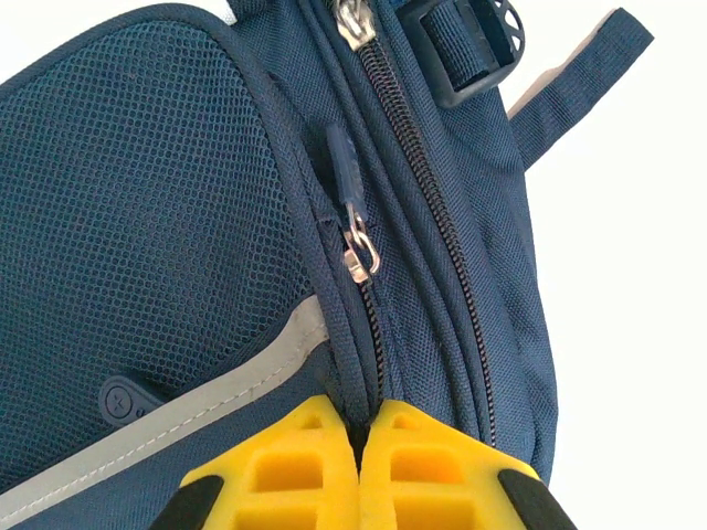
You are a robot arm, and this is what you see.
- Compute the depth of point [259, 242] in camera coordinates. (Unit: centimetres) Format: JSON
- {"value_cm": 10.1}
- how far is it point [589, 341] to point [248, 134]
(Unit: centimetres) Format: JSON
- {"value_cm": 19.5}
- Range to point [248, 134]? (Unit: centimetres) Format: JSON
- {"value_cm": 10.0}
- How much farther away does point [660, 258] sit than point [475, 373]? (Unit: centimetres) Format: JSON
- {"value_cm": 11.2}
- Point [368, 308] is how far from the camera? (Unit: centimetres) Format: JSON
- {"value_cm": 9.1}
